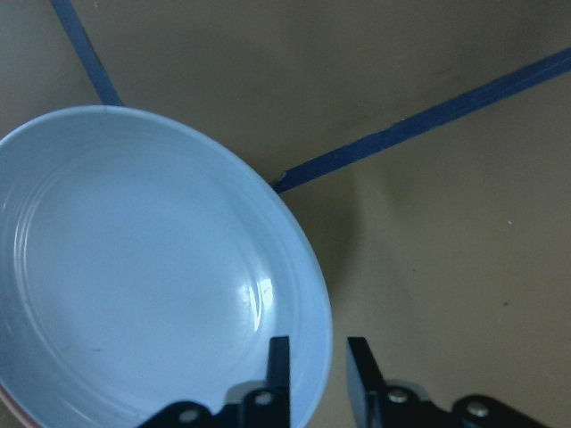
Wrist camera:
end effector tip to the plate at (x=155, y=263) distance	0.109 m
